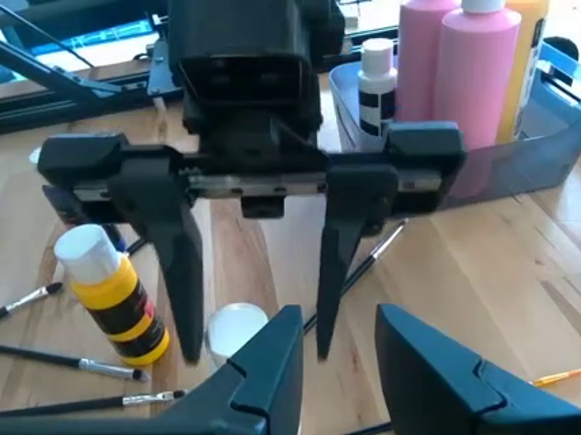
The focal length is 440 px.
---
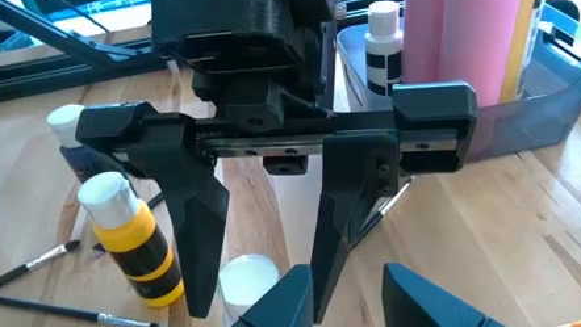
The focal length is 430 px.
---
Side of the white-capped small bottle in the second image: right.
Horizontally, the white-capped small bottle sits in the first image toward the right.
